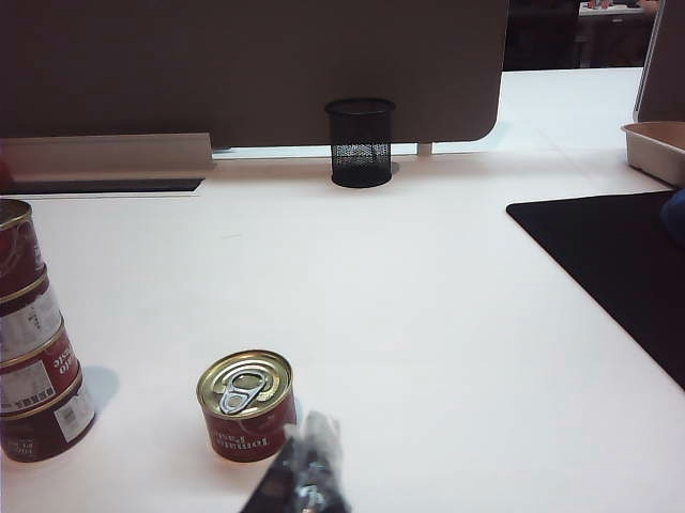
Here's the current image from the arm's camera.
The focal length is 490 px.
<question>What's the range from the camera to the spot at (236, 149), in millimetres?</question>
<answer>817</answer>
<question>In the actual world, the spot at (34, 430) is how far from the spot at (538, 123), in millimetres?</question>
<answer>873</answer>
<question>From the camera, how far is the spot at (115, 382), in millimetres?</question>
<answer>339</answer>
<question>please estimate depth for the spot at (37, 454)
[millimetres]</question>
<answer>281</answer>
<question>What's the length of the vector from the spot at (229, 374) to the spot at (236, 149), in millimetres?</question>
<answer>595</answer>
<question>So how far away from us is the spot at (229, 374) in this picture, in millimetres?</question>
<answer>289</answer>
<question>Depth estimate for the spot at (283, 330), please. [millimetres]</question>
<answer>382</answer>
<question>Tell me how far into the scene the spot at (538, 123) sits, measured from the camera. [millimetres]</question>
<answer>887</answer>
